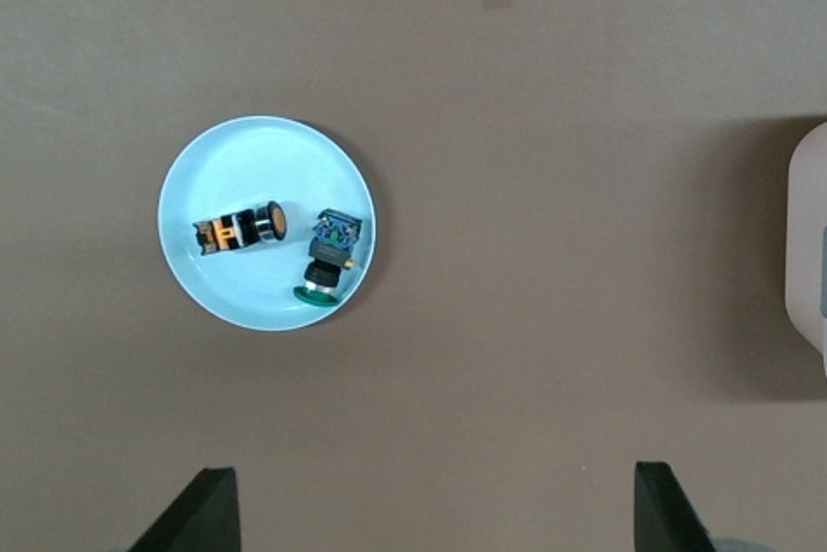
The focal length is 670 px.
the light blue plate depth (from camera) ... 57.6cm
breadth of the light blue plate ... 18.4cm
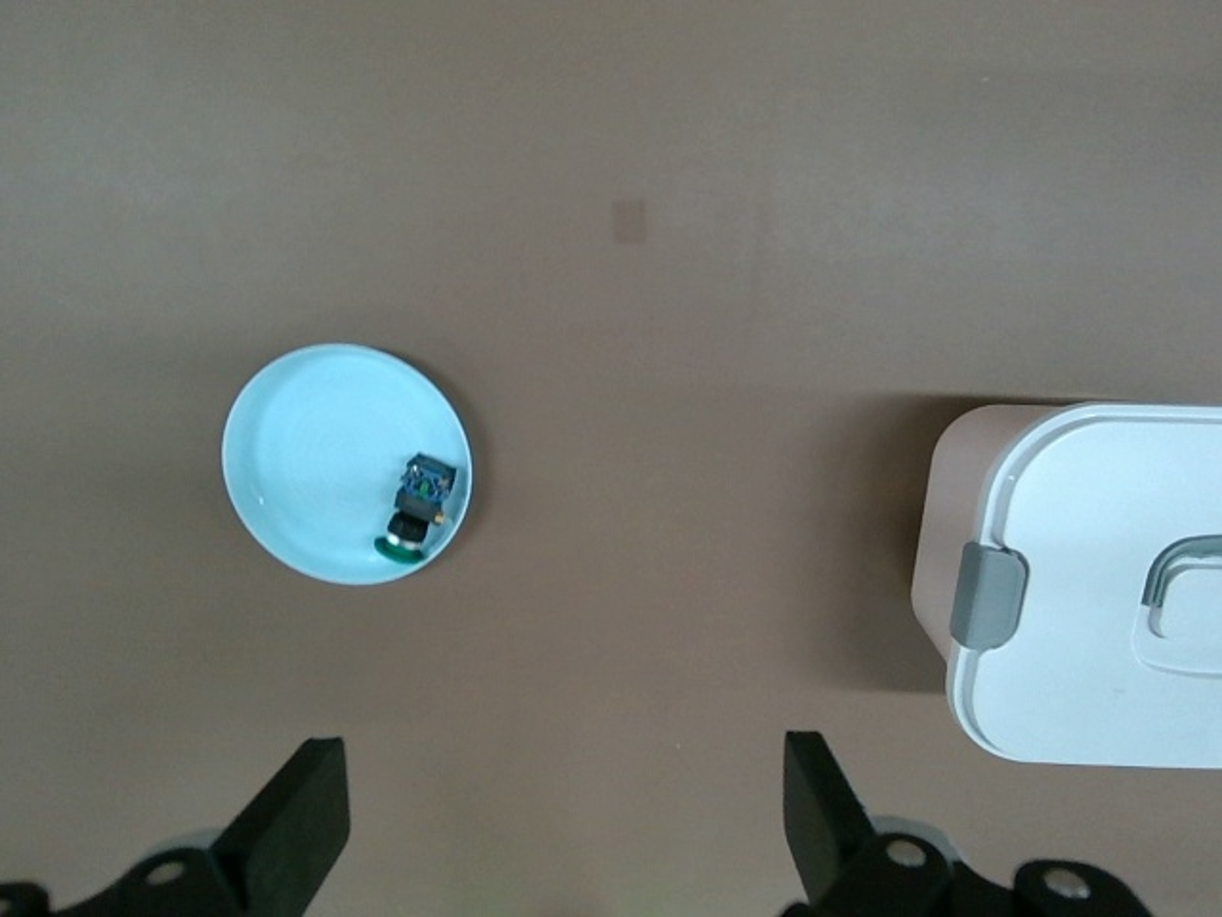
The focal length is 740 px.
the light blue plate depth (from camera) ... 56.1cm
